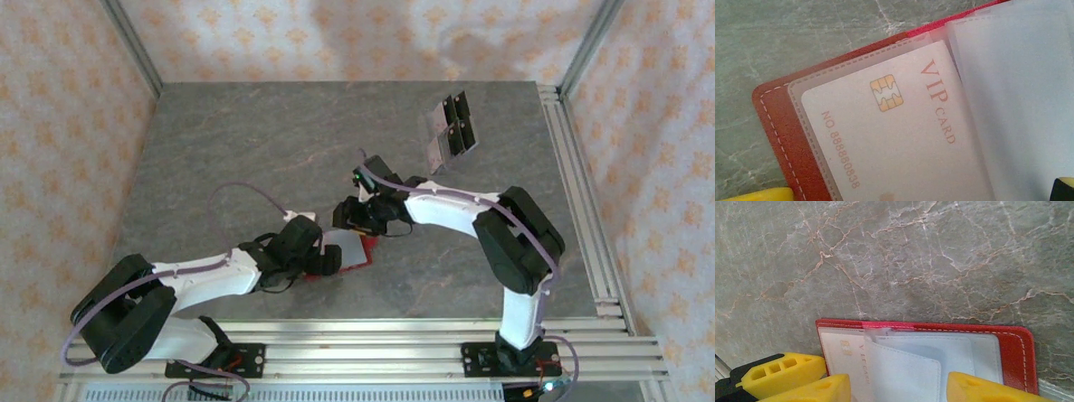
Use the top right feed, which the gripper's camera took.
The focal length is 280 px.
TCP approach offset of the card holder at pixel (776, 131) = 0.9 cm
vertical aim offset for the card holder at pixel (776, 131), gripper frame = Up: 1.8 cm
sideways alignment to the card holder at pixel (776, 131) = Left: 5.0 cm
